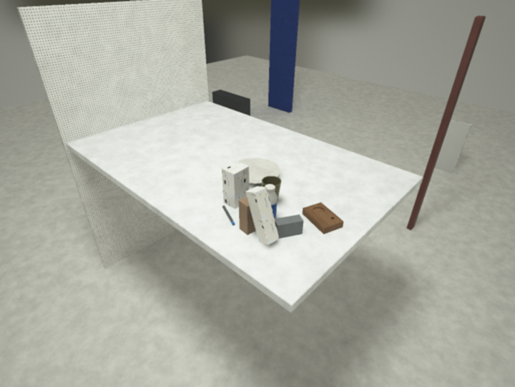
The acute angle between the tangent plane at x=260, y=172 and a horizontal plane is 0°.
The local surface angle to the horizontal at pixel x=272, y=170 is 20°.
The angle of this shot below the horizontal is 33°.
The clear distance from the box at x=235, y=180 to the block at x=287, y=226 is 7 inches.
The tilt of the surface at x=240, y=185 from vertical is 0°.
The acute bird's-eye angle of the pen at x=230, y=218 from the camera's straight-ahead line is 23°.
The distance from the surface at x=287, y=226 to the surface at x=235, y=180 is 9 inches.
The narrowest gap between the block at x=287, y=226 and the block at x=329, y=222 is 2 inches.
